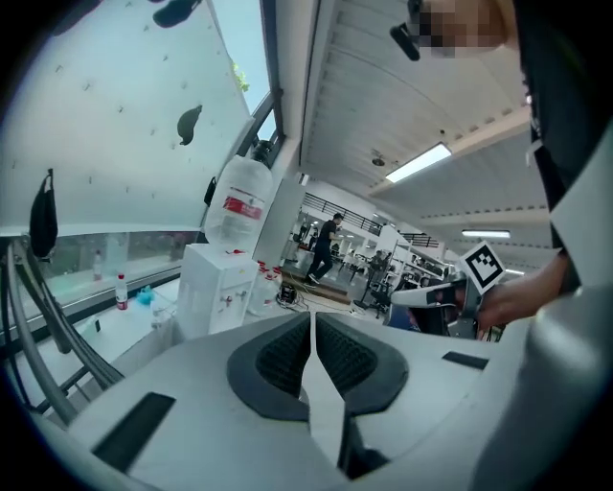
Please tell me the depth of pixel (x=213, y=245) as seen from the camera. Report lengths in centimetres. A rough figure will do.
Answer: It's 59 centimetres away.
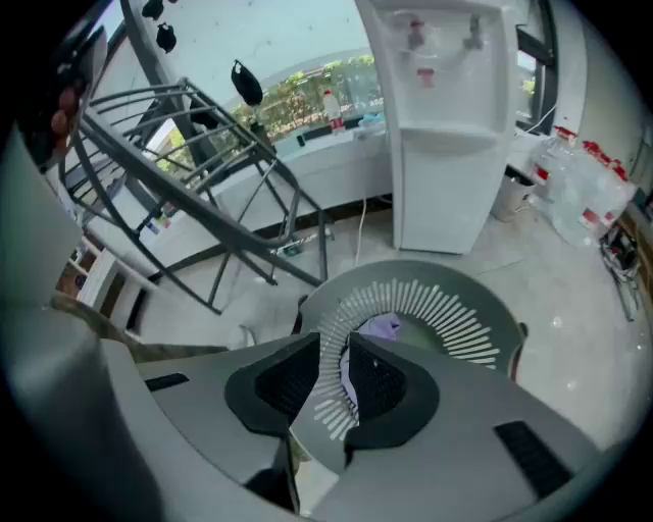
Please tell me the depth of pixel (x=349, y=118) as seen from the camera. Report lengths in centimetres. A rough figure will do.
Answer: It's 64 centimetres away.
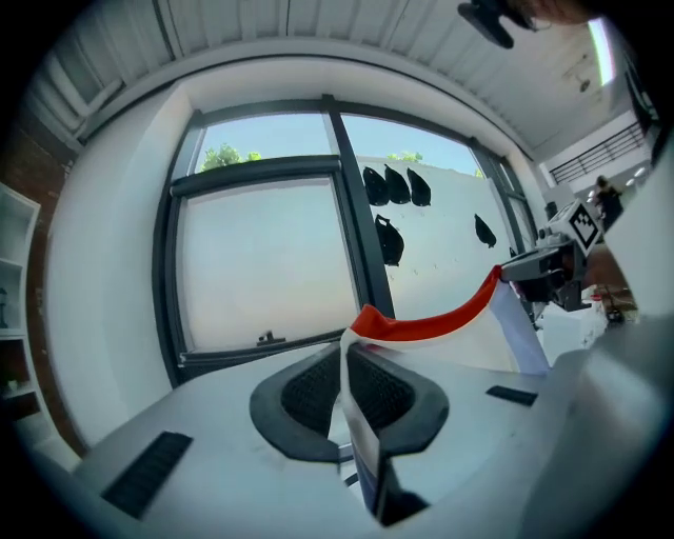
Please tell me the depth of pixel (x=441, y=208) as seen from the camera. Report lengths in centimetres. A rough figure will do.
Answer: It's 91 centimetres away.
